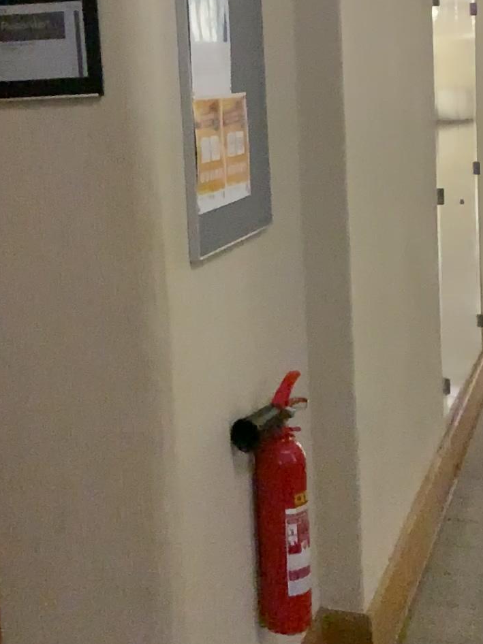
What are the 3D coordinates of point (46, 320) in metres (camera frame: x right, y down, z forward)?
(-0.33, 0.00, 1.83)

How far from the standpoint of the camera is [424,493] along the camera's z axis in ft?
11.6

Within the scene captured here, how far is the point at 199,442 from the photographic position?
2087mm

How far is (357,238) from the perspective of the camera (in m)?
2.84

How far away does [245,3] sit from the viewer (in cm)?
216

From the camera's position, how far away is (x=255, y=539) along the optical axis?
89.6 inches

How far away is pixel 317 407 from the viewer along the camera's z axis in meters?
2.64

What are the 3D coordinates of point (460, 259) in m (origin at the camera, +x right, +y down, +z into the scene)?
(0.93, -0.27, 4.63)

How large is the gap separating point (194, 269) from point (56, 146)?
0.40m

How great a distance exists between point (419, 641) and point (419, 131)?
152cm

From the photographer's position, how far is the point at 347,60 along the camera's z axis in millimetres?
2649

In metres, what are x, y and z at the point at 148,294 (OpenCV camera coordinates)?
(-0.16, -0.05, 1.81)

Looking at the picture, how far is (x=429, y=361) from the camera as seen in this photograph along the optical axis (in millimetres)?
3765

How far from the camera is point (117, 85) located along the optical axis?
1753mm
